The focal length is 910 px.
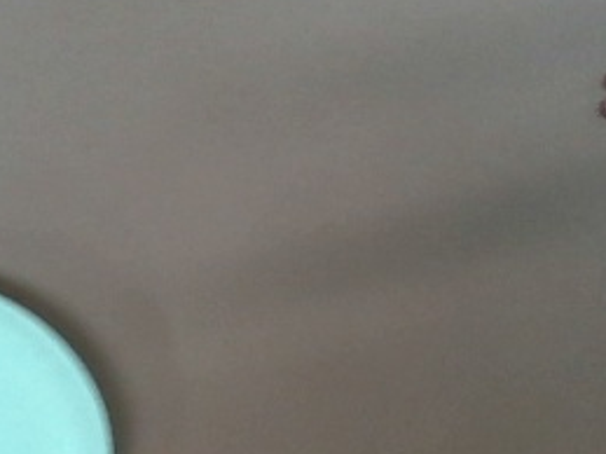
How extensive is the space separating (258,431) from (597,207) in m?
0.226

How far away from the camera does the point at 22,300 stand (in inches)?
17.92

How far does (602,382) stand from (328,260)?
0.616 ft

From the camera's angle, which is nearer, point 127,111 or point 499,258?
point 127,111

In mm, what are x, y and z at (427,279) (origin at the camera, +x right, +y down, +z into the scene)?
(67, 30, 503)

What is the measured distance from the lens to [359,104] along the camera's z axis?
474 mm

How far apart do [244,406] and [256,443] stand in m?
0.024

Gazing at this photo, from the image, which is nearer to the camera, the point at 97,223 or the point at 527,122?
the point at 97,223

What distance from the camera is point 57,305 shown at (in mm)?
459

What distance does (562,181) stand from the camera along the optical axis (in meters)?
0.509

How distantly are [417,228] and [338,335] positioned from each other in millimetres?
72

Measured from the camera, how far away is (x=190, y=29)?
448 millimetres

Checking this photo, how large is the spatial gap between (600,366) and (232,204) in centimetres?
24.1

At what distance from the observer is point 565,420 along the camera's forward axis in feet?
1.778

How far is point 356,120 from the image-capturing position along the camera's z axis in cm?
47.5

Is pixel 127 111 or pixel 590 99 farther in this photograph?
pixel 590 99

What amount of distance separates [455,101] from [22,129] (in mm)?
220

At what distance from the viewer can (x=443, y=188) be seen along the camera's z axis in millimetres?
494

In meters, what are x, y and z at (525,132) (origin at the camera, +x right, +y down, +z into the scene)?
(0.117, -0.049, 0.498)

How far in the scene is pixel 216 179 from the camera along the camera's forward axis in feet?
1.526

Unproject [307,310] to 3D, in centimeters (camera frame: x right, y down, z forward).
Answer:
(0.2, 4.6, 49.1)
